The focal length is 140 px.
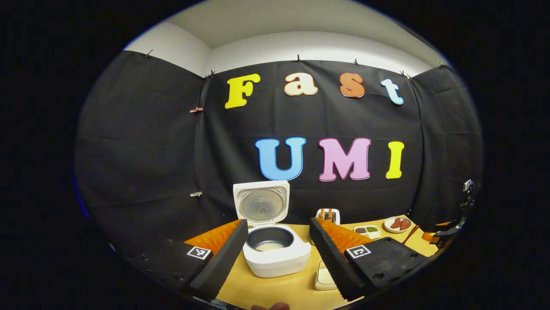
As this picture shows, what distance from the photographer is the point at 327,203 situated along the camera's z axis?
820mm

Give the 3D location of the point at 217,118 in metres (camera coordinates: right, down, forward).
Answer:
(-0.452, -0.347, 0.951)

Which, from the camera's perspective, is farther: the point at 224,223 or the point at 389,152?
the point at 224,223

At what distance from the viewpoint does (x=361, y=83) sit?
2.350 feet

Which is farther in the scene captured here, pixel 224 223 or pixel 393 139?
pixel 224 223

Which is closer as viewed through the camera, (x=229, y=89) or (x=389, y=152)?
(x=389, y=152)

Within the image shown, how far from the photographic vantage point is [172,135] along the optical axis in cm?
72.6

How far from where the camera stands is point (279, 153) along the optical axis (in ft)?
2.889

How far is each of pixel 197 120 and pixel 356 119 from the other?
1.163m

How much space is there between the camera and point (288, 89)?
2.771 feet

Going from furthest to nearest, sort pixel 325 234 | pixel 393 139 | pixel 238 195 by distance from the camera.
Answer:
pixel 393 139 → pixel 238 195 → pixel 325 234

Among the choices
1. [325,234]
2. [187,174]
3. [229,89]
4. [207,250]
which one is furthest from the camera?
[229,89]

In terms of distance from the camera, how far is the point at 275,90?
2.826 ft

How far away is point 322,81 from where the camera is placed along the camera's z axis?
0.782 meters

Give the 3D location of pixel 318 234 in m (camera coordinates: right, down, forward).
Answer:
(0.040, 0.083, 0.109)

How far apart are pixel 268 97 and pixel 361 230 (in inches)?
44.76

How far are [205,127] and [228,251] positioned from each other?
1082 millimetres

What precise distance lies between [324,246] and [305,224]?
0.904m

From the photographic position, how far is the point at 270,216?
1.950 feet

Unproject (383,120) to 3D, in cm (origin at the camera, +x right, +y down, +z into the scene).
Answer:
(72.9, -28.7, 69.6)

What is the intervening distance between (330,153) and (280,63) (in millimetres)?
851

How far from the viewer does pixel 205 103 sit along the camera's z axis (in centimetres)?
96.3

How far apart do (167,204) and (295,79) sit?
51.24 inches
